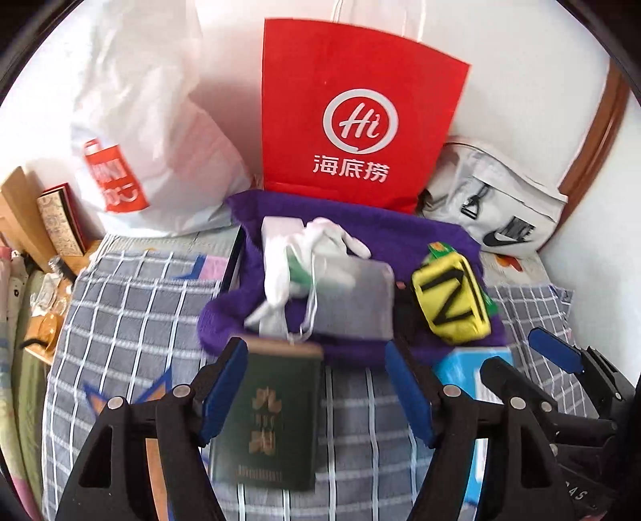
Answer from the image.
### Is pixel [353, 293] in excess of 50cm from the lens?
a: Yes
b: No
b: No

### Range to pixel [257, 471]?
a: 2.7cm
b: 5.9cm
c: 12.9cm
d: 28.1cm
c: 12.9cm

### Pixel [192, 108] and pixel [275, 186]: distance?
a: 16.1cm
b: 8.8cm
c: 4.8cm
a: 16.1cm

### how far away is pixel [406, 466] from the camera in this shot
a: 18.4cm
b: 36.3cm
a: 18.4cm

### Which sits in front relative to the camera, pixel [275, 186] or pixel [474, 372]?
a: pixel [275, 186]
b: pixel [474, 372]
b: pixel [474, 372]

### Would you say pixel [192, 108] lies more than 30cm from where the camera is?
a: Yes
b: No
b: No

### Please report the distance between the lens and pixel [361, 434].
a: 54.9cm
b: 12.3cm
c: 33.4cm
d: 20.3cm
d: 20.3cm

